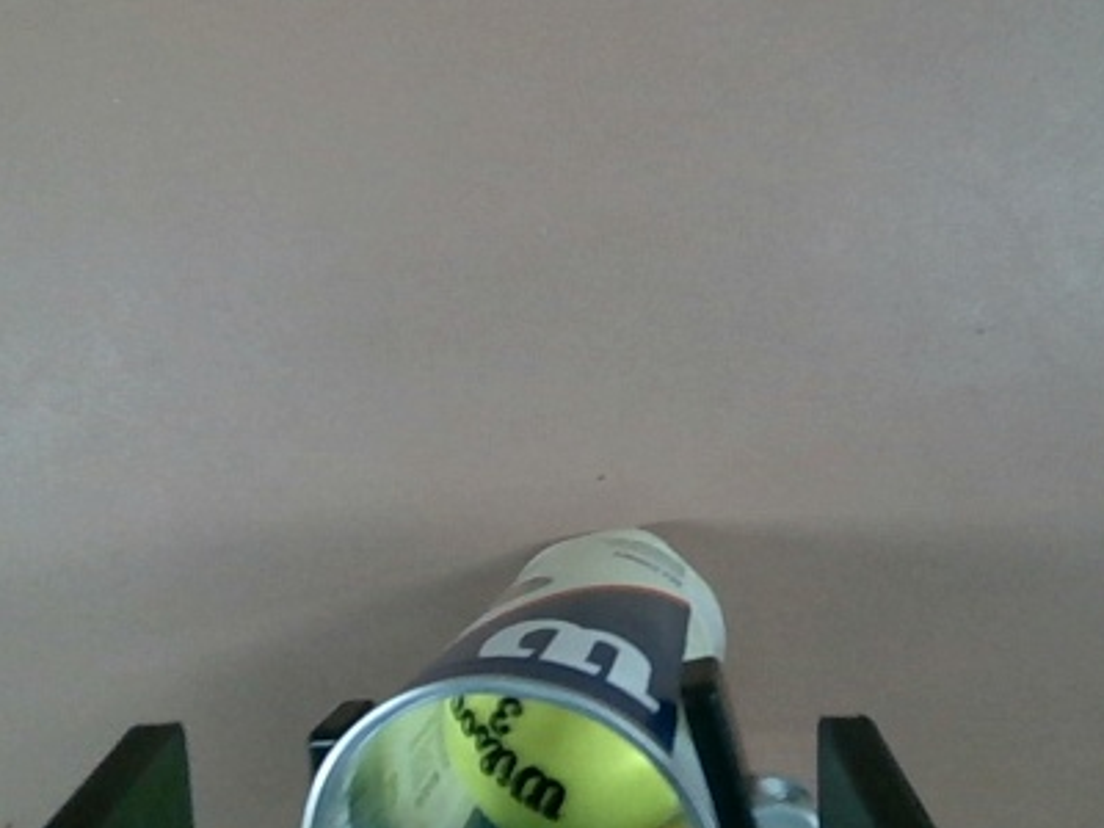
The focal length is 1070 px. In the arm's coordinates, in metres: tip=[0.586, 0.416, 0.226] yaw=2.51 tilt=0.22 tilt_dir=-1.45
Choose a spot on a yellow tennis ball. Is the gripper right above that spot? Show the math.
Yellow tennis ball: at (556, 776)
Where the gripper would land: (526, 706)
Gap right in the picture ~ -0.002 m
Gap up in the picture ~ -0.025 m
Picture right, in the arm's axes = (cos(yaw), sin(yaw)) = (cos(2.51), sin(2.51)) = (-0.807, 0.590)
Picture up, in the arm's axes = (-sin(yaw), cos(yaw)) = (-0.590, -0.807)
Move = gap right * picture right + gap up * picture up = -0.002 * (-0.807, 0.590) + (-0.025) * (-0.590, -0.807) = (0.016, 0.019) m
Target = tip + move = (0.586, 0.416) + (0.016, 0.019) = (0.602, 0.435) m
Length of the move = sqrt(0.016**2 + 0.019**2) = 0.025 m
Lined up (within 0.02 m)? 0.025 >= 0.02, so no
